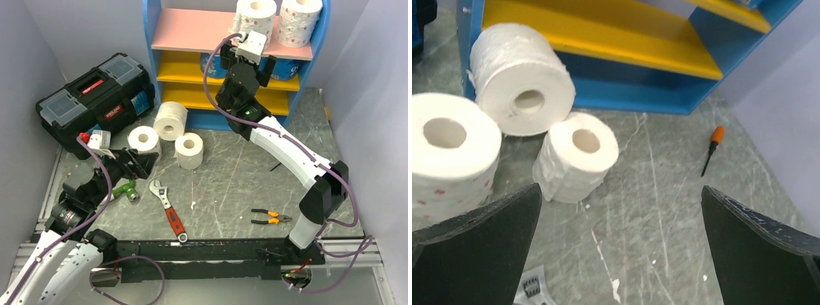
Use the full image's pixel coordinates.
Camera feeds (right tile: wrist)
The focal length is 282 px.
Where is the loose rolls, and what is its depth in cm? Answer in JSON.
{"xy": [577, 156], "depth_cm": 37.5}
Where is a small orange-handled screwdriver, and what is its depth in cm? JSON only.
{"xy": [712, 146], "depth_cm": 70.6}
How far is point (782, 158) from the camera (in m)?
0.801
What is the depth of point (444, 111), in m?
0.304
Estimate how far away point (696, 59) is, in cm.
61.3
